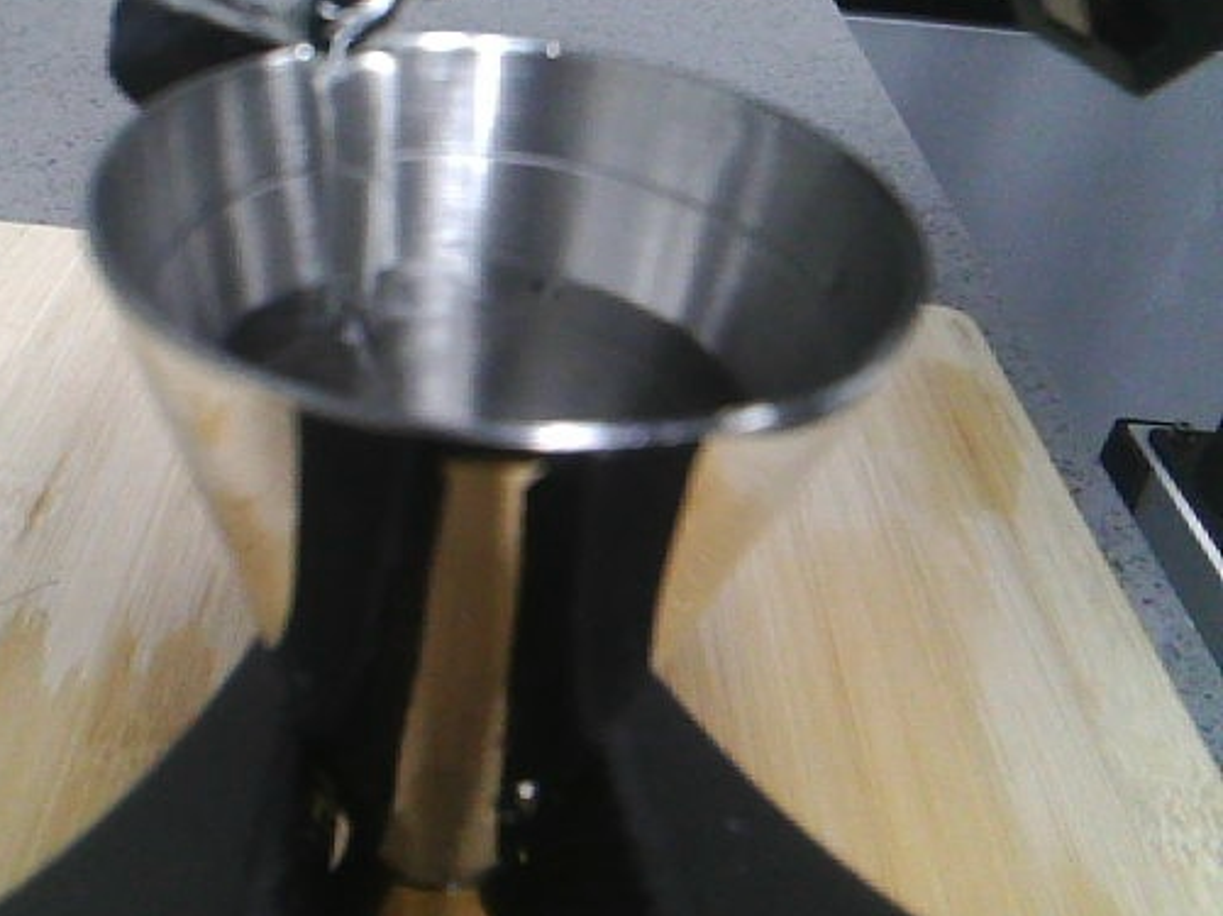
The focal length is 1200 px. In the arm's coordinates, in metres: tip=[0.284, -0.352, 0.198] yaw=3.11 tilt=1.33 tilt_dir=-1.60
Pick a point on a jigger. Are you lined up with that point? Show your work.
Jigger: at (504, 362)
Where the gripper would land if lowered straight down: (438, 667)
Gap right in the image ≈ 0.004 m
Gap up in the image ≈ -0.002 m
Image right, in the arm's axes = (cos(yaw), sin(yaw)) = (cos(3.11), sin(3.11)) = (-1.000, 0.032)
Image up, in the arm's axes = (-sin(yaw), cos(yaw)) = (-0.032, -1.000)
Move = gap right × image right + gap up × image up = 0.004 × (-1.000, 0.032) + (-0.002) × (-0.032, -1.000) = (-0.004, 0.002) m
Target = tip + move = (0.284, -0.352) + (-0.004, 0.002) = (0.280, -0.350) m
Distance to move = √((-0.004)² + 0.002²) = 0.004 m
Lined up (within 0.02 m)? 0.004 < 0.02, so yes
